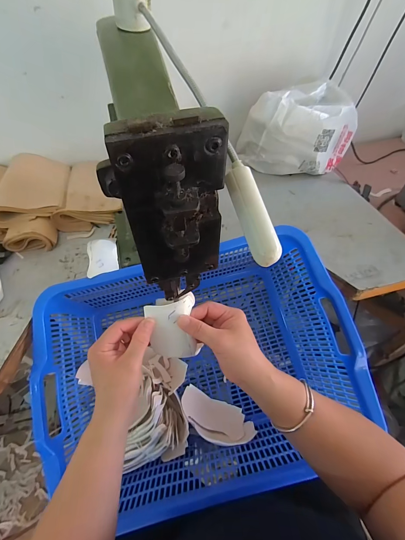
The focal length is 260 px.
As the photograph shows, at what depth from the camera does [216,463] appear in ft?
1.52

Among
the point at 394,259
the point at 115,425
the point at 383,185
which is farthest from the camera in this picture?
the point at 383,185

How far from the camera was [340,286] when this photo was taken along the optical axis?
515mm

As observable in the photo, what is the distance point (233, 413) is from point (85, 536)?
0.34m

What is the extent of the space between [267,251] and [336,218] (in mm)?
502

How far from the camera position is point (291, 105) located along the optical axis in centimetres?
55.3

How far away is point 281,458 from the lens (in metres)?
0.44

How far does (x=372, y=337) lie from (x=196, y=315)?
0.74 metres

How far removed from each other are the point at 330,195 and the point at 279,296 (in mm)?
295

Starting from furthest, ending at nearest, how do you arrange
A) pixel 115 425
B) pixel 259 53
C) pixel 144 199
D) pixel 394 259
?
pixel 259 53
pixel 394 259
pixel 115 425
pixel 144 199

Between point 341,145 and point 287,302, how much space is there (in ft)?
1.48

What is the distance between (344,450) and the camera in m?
0.30

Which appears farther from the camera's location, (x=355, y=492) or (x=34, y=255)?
(x=34, y=255)

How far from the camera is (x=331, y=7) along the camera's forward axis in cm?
59.6

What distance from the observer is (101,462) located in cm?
28.3

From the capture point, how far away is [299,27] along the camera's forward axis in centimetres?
60.9

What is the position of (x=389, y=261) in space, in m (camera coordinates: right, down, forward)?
(0.366, -0.019, 0.525)

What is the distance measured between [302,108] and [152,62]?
0.43m

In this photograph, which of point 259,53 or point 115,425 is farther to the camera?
point 259,53

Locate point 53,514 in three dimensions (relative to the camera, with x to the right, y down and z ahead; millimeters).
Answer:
(-155, 253, 265)

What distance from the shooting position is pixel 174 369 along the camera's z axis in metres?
0.56

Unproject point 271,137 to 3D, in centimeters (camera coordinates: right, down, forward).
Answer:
(16.1, -31.8, 60.9)

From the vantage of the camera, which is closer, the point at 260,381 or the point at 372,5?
the point at 260,381
